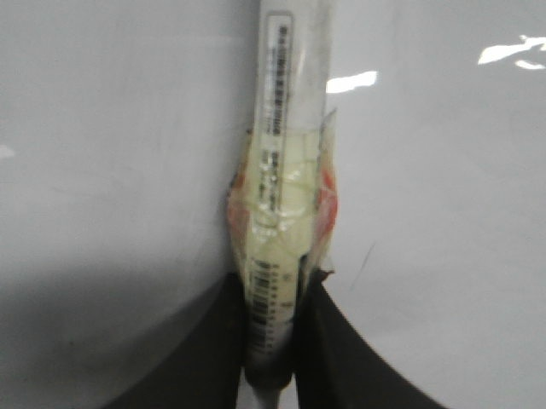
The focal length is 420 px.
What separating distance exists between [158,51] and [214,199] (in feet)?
0.139

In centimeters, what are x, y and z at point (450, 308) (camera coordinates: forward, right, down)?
(14.8, 6.2, 4.2)

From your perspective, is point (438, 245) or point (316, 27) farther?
point (438, 245)

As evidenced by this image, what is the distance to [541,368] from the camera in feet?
0.539

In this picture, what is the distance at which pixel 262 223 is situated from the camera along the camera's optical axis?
0.296 feet

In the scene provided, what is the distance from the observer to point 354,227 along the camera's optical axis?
132 millimetres

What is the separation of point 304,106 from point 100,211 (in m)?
0.067

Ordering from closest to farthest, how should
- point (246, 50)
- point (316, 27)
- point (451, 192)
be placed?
point (316, 27) < point (246, 50) < point (451, 192)

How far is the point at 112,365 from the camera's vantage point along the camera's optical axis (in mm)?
133

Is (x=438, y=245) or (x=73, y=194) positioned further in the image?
(x=438, y=245)

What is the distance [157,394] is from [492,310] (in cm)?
13.1

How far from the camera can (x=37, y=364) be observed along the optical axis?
0.128 m

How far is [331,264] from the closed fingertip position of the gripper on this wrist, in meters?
0.027

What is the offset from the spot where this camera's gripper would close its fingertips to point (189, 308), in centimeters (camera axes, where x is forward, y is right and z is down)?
(1.5, -2.6, 0.5)

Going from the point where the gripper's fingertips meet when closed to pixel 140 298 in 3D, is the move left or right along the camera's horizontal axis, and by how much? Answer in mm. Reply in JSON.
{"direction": "left", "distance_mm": 40}

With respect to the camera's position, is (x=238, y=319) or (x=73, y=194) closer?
(x=238, y=319)

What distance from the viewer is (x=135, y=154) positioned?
0.375ft

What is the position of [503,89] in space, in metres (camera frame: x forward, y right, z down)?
(0.127, 0.069, -0.029)

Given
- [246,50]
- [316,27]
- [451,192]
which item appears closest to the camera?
[316,27]

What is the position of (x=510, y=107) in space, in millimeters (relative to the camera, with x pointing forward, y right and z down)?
(129, 72, -24)

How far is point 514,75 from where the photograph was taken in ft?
0.415

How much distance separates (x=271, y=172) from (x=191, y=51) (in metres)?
0.044

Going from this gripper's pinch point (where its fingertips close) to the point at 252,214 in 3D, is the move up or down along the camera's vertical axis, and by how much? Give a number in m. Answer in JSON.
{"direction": "up", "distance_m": 0.027}

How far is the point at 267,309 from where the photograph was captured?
9.6cm

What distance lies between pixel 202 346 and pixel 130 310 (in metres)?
0.059

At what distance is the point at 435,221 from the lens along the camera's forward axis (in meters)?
0.137
